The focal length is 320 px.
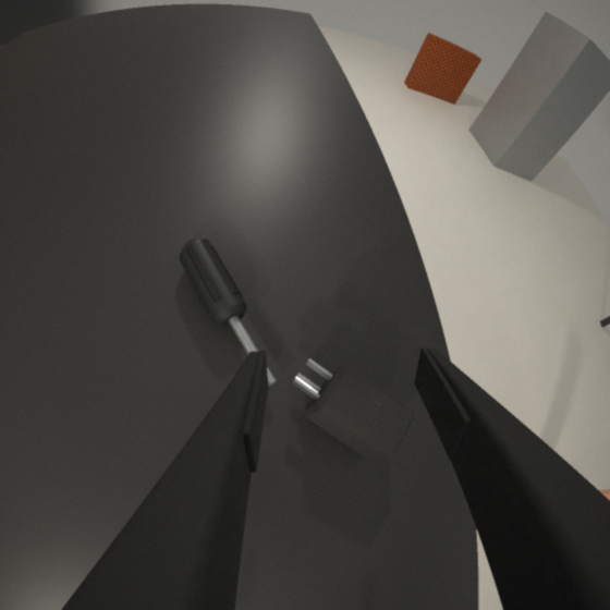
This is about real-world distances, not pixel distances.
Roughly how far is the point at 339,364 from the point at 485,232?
190.0 cm

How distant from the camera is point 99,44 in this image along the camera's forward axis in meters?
0.334

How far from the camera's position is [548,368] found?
1.351 metres

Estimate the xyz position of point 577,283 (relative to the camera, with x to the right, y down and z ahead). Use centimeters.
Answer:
(209.2, -16.3, 179.3)

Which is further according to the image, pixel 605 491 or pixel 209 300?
pixel 605 491

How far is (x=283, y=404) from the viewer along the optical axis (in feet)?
0.559

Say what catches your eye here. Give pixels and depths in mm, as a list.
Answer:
- screwdriver (217, 291): 167 mm

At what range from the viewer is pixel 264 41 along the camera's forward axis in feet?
1.311

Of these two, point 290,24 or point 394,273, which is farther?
point 290,24

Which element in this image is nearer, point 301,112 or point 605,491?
point 301,112

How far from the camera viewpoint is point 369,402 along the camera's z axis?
0.473ft

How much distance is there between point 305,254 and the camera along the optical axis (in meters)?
0.218

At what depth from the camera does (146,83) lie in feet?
0.933

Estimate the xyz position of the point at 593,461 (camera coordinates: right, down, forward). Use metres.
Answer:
(1.718, 0.932, 1.162)

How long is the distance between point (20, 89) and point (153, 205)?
39.5cm

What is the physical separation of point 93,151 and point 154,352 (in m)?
0.206

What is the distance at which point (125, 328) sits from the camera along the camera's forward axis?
167 mm

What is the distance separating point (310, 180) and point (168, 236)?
12.7 centimetres
